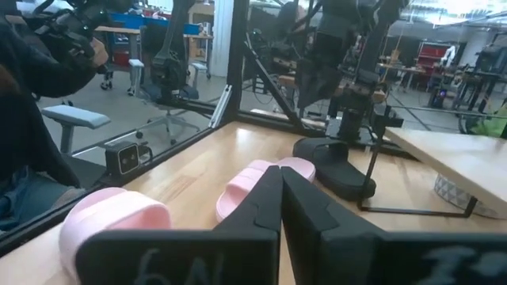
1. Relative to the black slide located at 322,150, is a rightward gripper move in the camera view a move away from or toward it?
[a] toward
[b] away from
a
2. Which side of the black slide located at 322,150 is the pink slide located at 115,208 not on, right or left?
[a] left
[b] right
b
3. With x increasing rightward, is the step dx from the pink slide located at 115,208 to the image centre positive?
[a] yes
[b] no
a
